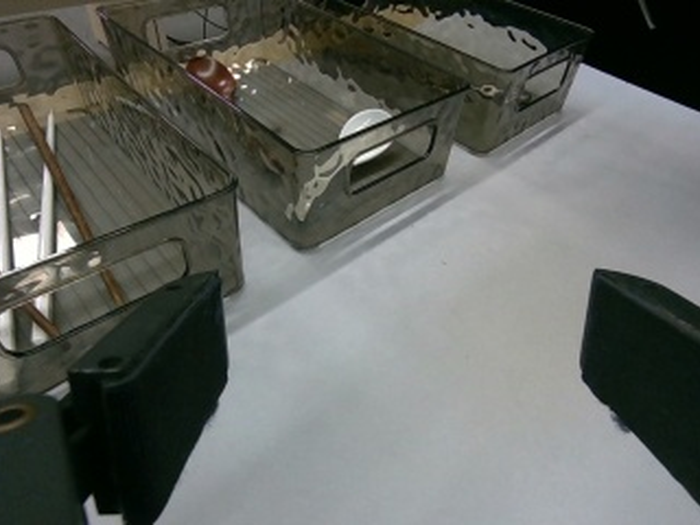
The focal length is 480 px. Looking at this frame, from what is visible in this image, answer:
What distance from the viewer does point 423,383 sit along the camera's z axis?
0.818 ft

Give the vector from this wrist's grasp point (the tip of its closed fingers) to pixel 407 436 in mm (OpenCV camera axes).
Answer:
(15, 77, 115)

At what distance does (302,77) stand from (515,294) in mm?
305

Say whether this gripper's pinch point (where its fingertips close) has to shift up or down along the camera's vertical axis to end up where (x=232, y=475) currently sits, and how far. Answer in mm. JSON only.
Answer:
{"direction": "down", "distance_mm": 86}

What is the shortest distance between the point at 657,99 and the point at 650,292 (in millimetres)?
558

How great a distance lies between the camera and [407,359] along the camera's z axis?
0.260 m

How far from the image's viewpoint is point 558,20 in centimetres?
44.5

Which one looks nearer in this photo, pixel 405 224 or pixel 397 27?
pixel 405 224

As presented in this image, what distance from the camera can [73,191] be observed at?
0.332 metres

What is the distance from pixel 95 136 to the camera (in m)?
0.378

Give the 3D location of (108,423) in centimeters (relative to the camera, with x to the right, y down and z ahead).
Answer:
(-3.0, 2.0, 5.9)

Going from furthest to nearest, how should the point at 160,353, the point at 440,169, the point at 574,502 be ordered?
the point at 440,169
the point at 574,502
the point at 160,353

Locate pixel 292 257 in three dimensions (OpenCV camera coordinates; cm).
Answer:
(-3.7, -0.3, 30.7)

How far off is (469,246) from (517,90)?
14.7 cm

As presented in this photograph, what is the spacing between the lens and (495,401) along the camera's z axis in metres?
0.245

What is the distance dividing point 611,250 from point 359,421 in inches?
8.94

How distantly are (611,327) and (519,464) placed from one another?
163 mm

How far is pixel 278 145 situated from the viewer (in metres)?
0.264

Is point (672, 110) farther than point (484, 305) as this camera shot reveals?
Yes

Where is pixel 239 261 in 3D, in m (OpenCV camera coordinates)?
(-0.062, -0.001, 0.268)

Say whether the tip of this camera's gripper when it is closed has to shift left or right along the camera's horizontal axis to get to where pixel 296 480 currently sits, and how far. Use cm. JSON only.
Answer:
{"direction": "left", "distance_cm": 3.7}

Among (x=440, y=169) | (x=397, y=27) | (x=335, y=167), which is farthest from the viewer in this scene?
(x=397, y=27)

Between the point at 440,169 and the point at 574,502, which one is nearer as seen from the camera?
the point at 574,502

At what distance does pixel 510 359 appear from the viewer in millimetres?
263

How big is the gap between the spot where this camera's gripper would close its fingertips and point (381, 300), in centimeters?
17.5

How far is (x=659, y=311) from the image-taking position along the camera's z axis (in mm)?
76

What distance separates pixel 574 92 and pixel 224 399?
19.12 inches
